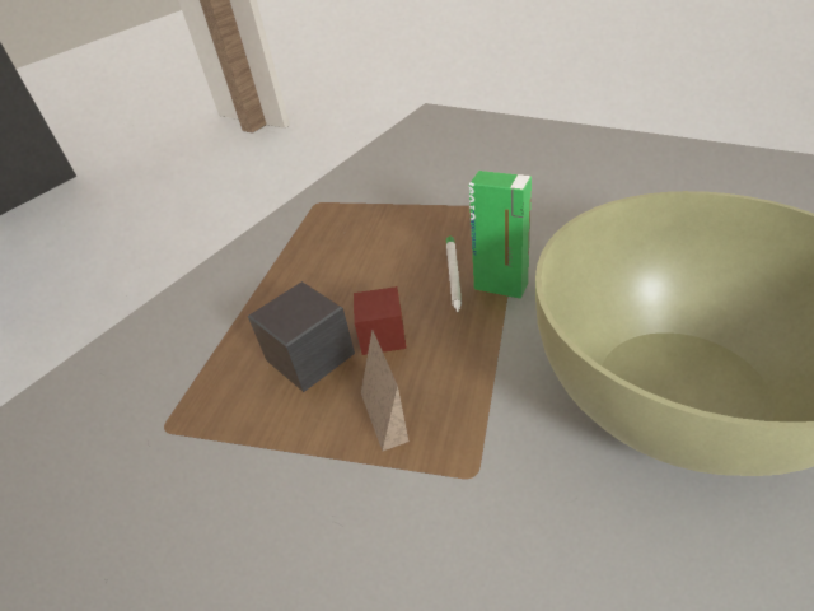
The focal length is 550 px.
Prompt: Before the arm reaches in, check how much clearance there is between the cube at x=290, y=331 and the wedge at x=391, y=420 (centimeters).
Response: 2.9

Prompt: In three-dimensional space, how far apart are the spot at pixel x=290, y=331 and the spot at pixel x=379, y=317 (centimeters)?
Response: 5.8

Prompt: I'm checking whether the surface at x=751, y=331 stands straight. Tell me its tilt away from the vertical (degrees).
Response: 46

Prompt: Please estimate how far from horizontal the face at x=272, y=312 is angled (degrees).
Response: 0

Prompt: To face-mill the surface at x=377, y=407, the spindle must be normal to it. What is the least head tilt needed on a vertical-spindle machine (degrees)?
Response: 72

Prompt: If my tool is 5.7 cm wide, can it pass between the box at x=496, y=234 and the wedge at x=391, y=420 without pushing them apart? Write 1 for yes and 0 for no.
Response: 1

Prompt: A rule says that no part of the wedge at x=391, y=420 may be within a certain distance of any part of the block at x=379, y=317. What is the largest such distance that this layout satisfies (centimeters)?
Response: 3.0

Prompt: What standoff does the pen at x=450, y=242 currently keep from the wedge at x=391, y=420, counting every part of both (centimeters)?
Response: 7.9

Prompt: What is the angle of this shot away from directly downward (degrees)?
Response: 49

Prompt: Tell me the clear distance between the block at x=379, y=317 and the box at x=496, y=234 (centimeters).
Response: 6.0

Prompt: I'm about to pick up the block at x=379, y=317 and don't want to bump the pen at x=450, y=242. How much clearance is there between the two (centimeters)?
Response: 3.8

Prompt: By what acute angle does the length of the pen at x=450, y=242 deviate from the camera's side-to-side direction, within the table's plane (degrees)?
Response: 90

